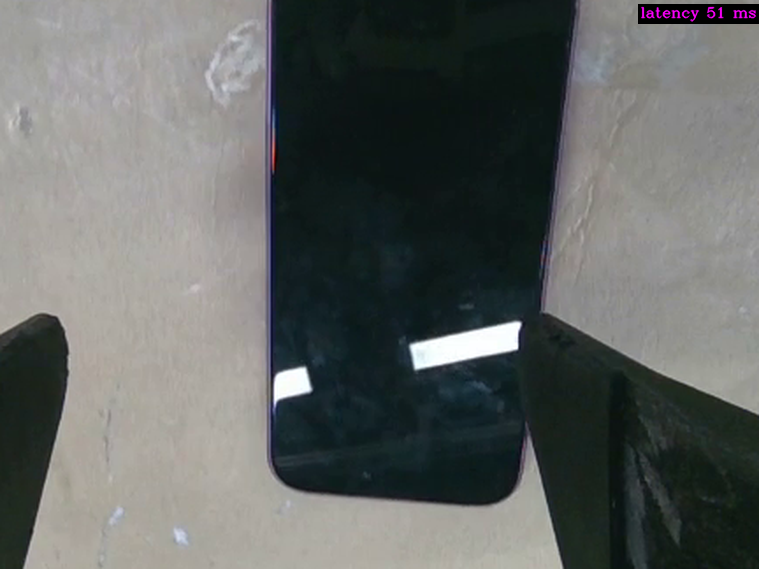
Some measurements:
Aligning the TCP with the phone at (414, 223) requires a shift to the right.
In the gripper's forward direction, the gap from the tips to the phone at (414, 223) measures 1.8 inches.
